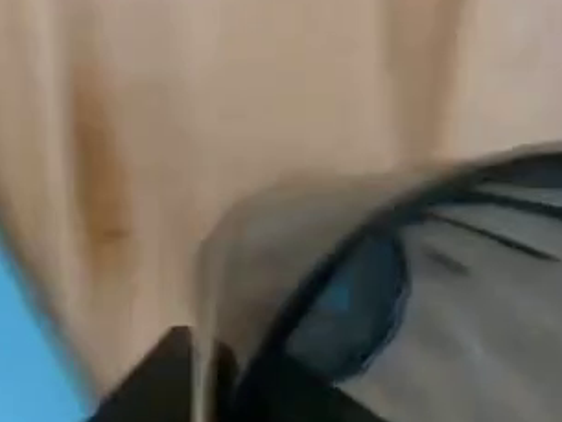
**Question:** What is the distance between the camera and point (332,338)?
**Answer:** 180 mm.

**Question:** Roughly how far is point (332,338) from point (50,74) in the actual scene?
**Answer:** 112 mm.

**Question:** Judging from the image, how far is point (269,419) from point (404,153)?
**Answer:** 136 mm.

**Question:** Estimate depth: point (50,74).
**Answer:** 164 mm.

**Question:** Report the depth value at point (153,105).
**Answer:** 174 mm.

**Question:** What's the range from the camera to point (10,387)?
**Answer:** 166 mm.

